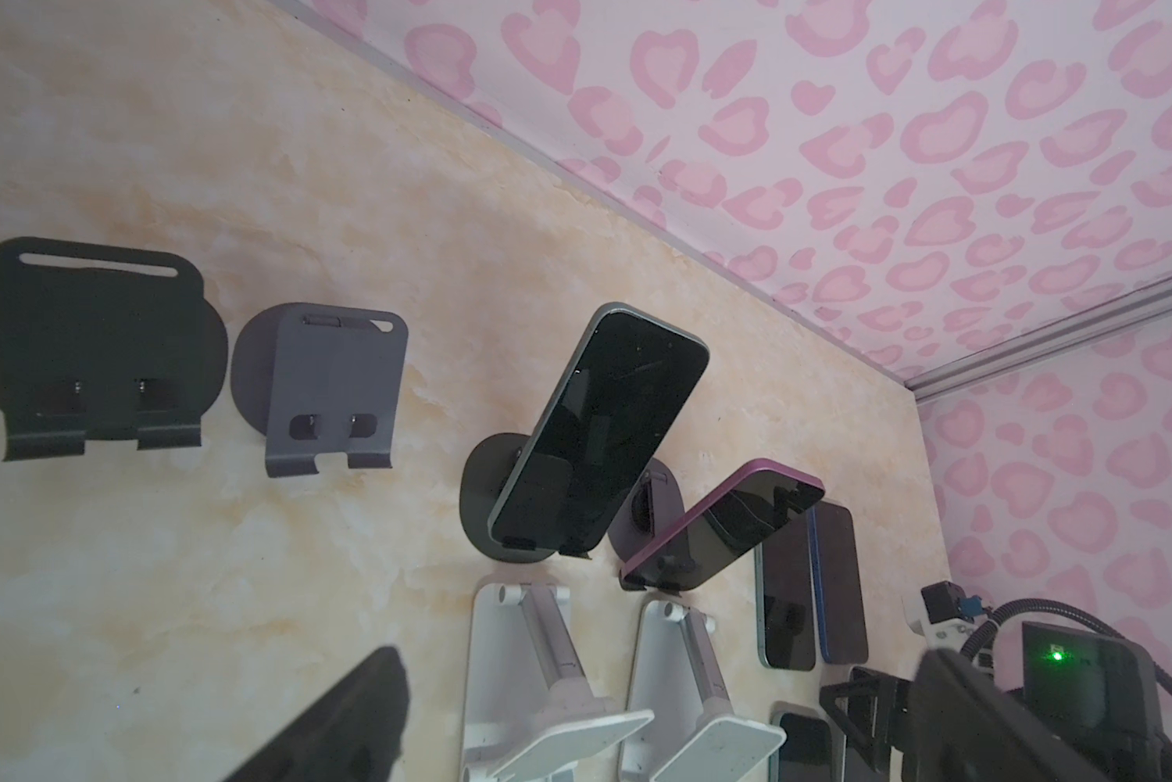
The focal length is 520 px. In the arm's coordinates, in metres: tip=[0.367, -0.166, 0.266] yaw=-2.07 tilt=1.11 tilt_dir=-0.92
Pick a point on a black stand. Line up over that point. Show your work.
Black stand: at (91, 349)
Going straight down, the gripper lands at: (334, 686)
Gap right in the picture ≈ -0.128 m
Gap up in the picture ≈ 0.114 m
Picture right, in the arm's axes = (cos(yaw), sin(yaw)) = (cos(-2.07), sin(-2.07)) = (-0.479, -0.878)
Picture up, in the arm's axes = (-sin(yaw), cos(yaw)) = (0.878, -0.479)
Move = gap right × picture right + gap up × picture up = -0.128 × (-0.479, -0.878) + 0.114 × (0.878, -0.479) = (0.161, 0.058) m
Target = tip + move = (0.367, -0.166) + (0.161, 0.058) = (0.528, -0.108) m
Length of the move = √(0.161² + 0.058²) = 0.171 m
Lined up to begin with (within 0.02 m)? 0.171 ≥ 0.02, so no
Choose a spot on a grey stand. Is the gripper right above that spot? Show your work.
Grey stand: at (325, 388)
Going straight down, the gripper lands at: (334, 686)
Gap right in the picture ≈ -0.045 m
Gap up in the picture ≈ 0.127 m
Picture right, in the arm's axes = (cos(yaw), sin(yaw)) = (cos(-2.07), sin(-2.07)) = (-0.479, -0.878)
Picture up, in the arm's axes = (-sin(yaw), cos(yaw)) = (0.878, -0.479)
Move = gap right × picture right + gap up × picture up = -0.045 × (-0.479, -0.878) + 0.127 × (0.878, -0.479) = (0.133, -0.021) m
Target = tip + move = (0.367, -0.166) + (0.133, -0.021) = (0.500, -0.187) m
Length of the move = √(0.133² + (-0.021)²) = 0.135 m
Lined up (within 0.02 m)? 0.135 ≥ 0.02, so no
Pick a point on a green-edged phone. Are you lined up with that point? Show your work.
Green-edged phone: at (598, 435)
Going straight down, the gripper lands at: (334, 686)
Gap right in the picture ≈ 0.075 m
Gap up in the picture ≈ 0.109 m
Picture right, in the arm's axes = (cos(yaw), sin(yaw)) = (cos(-2.07), sin(-2.07)) = (-0.479, -0.878)
Picture up, in the arm's axes = (-sin(yaw), cos(yaw)) = (0.878, -0.479)
Move = gap right × picture right + gap up × picture up = 0.075 × (-0.479, -0.878) + 0.109 × (0.878, -0.479) = (0.060, -0.118) m
Target = tip + move = (0.367, -0.166) + (0.060, -0.118) = (0.427, -0.284) m
Length of the move = √(0.060² + (-0.118)²) = 0.132 m
Lined up (within 0.02 m)? 0.132 ≥ 0.02, so no
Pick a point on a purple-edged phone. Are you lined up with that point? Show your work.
Purple-edged phone: at (727, 532)
Going straight down, the gripper lands at: (334, 686)
Gap right in the picture ≈ 0.198 m
Gap up in the picture ≈ 0.083 m
Picture right, in the arm's axes = (cos(yaw), sin(yaw)) = (cos(-2.07), sin(-2.07)) = (-0.479, -0.878)
Picture up, in the arm's axes = (-sin(yaw), cos(yaw)) = (0.878, -0.479)
Move = gap right × picture right + gap up × picture up = 0.198 × (-0.479, -0.878) + 0.083 × (0.878, -0.479) = (-0.022, -0.214) m
Target = tip + move = (0.367, -0.166) + (-0.022, -0.214) = (0.345, -0.380) m
Length of the move = √((-0.022)² + (-0.214)²) = 0.215 m
Lined up (within 0.02 m)? 0.215 ≥ 0.02, so no
